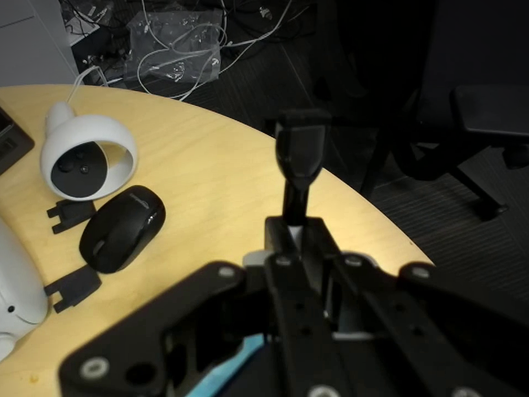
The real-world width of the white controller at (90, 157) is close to 9.2 cm.
